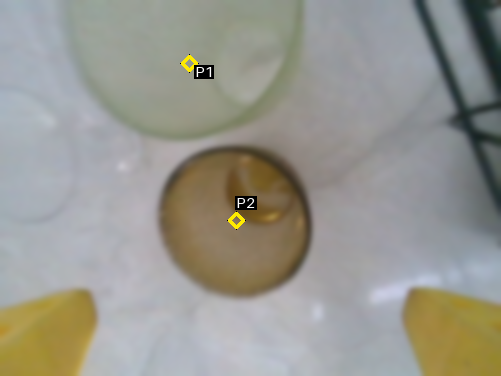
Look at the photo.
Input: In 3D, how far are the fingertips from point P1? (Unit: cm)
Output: 17.2
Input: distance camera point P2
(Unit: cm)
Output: 21.3
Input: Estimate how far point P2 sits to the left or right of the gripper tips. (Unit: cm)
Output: 0.7 left
